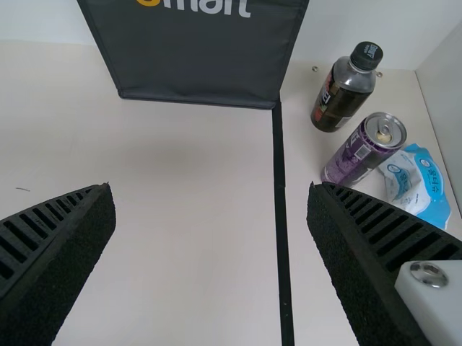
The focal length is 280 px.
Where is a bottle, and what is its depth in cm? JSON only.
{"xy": [346, 89], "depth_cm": 42.9}
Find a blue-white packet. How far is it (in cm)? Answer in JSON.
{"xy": [419, 186], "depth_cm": 41.5}
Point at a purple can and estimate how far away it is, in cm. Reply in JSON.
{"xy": [363, 151], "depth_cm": 36.5}
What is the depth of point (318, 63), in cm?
61.2
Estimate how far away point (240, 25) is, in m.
0.397
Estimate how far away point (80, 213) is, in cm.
9.0
